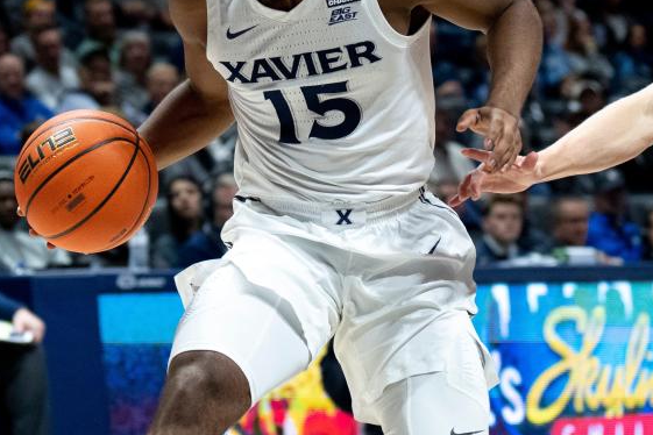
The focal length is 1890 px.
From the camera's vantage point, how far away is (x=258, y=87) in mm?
4817

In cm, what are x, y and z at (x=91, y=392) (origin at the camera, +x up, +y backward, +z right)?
(-96, -1045, -129)

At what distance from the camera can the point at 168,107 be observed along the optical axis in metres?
5.18

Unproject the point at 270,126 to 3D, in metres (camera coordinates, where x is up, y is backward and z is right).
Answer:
(0.23, -4.88, -0.14)

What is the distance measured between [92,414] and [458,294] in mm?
5917

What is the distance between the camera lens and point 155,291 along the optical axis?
34.9 feet

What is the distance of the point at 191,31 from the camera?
16.3 feet

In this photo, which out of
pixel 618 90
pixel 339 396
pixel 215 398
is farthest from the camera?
pixel 618 90

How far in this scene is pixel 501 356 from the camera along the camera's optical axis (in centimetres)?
1176

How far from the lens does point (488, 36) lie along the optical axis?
4.90m

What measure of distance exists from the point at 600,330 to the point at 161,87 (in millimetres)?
3439

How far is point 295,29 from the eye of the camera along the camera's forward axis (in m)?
4.76

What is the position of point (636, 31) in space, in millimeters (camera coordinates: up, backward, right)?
(1744, -17678, 2903)

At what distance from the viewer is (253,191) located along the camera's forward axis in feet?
16.2

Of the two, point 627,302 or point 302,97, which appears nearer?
point 302,97

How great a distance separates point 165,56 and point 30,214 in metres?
10.0

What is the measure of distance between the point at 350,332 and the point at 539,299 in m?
7.24

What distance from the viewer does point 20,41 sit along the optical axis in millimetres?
13652

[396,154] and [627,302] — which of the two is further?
[627,302]

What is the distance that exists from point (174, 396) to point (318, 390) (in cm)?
693

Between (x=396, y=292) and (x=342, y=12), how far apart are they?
71cm

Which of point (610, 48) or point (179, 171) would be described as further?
point (610, 48)

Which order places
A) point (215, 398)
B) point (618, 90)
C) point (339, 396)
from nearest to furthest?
1. point (215, 398)
2. point (339, 396)
3. point (618, 90)
